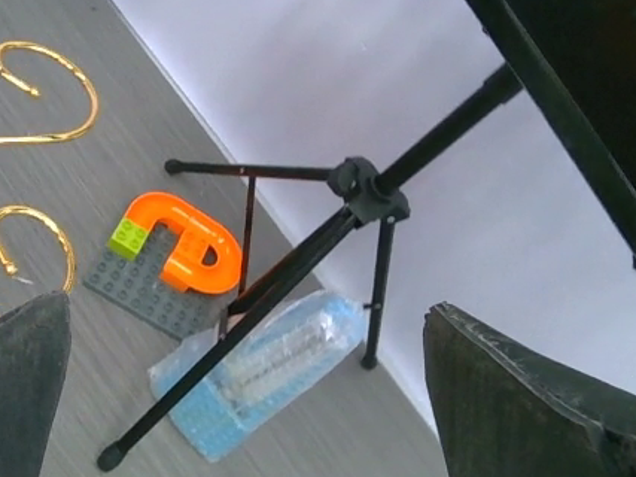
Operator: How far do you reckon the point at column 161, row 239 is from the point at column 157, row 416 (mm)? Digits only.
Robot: 221
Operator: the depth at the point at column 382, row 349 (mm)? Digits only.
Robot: 834
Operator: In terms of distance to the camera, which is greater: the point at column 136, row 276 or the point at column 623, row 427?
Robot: point at column 136, row 276
